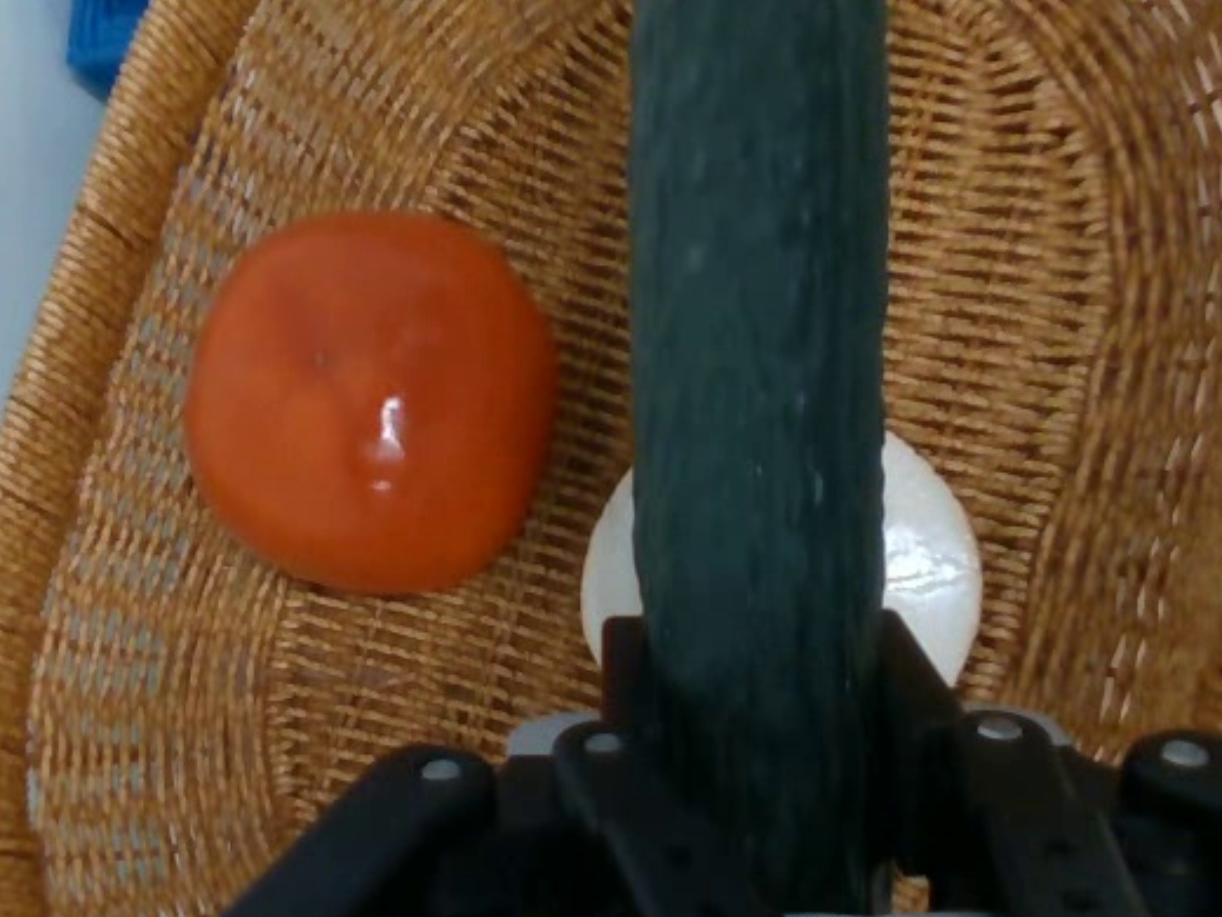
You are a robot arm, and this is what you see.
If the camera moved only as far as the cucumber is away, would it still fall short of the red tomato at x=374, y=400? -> Yes.
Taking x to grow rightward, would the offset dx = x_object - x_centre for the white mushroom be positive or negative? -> Positive.
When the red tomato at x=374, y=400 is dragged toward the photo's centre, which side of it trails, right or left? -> Left.
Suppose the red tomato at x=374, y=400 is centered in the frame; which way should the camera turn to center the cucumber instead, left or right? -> Right.
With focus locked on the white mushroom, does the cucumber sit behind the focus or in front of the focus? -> In front of the focus.
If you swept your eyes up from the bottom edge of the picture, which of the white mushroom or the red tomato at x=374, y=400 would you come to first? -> The white mushroom.
